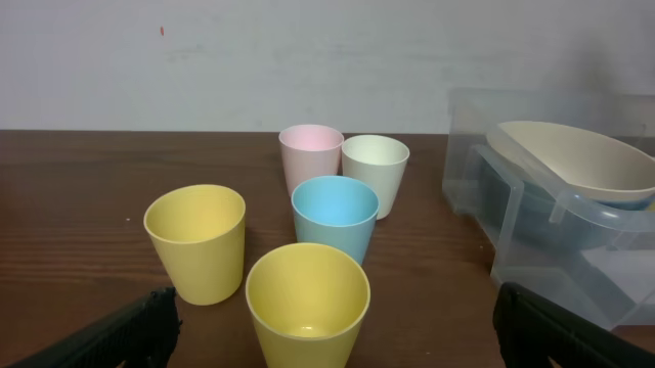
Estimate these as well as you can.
Q: If the box drawn around the blue cup at (335, 202) is expanded until it covers the yellow cup at (194, 220) too, which vertical edge of the box stays where it was, the right or left one?
A: right
Q: Of the two ends of the x-interval covering the yellow cup at (194, 220) and the blue cup at (335, 202), which, right or left, is set by the yellow cup at (194, 220)?
A: left
Q: Would turning the camera left swing it toward or away from the container at (574, 243)?
A: away from
